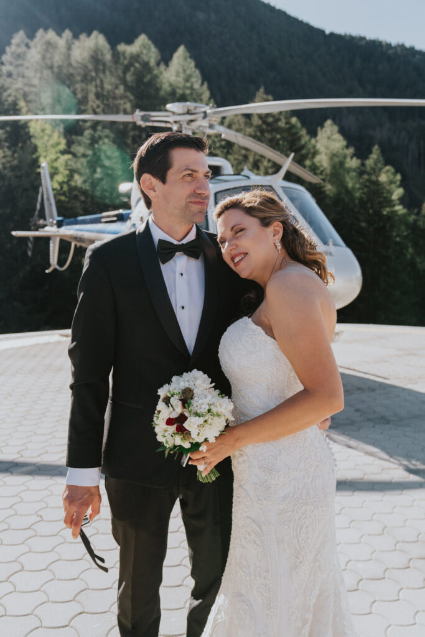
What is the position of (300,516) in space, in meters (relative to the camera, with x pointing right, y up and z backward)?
(0.32, -0.72, -1.86)

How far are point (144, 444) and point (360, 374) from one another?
702 centimetres

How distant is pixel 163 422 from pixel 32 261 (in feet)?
92.8

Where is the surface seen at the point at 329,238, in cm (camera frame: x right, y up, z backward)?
(165, 113, -716)

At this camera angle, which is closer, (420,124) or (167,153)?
(167,153)

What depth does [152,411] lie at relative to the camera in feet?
6.68

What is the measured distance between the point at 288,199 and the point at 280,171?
1.34 ft

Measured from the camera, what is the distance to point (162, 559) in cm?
209

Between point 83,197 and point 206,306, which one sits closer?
point 206,306

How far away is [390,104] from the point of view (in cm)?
561

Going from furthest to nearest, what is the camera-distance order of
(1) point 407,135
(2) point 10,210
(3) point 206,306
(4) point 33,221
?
(1) point 407,135 > (2) point 10,210 > (4) point 33,221 > (3) point 206,306

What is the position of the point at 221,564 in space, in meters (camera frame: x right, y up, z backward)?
(0.04, -1.05, -2.16)

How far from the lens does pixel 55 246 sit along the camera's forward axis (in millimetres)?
14172

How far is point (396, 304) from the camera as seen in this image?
3194 centimetres

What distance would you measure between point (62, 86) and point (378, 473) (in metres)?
37.5

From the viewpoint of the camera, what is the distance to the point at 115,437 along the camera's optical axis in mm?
2068

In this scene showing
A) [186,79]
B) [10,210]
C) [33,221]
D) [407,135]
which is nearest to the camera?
[33,221]

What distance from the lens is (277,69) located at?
7631 centimetres

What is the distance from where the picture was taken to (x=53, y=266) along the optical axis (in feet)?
45.9

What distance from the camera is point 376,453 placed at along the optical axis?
16.7 ft

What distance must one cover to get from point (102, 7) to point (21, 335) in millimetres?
81135

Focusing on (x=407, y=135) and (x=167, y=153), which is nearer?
(x=167, y=153)

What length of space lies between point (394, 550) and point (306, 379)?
231 cm
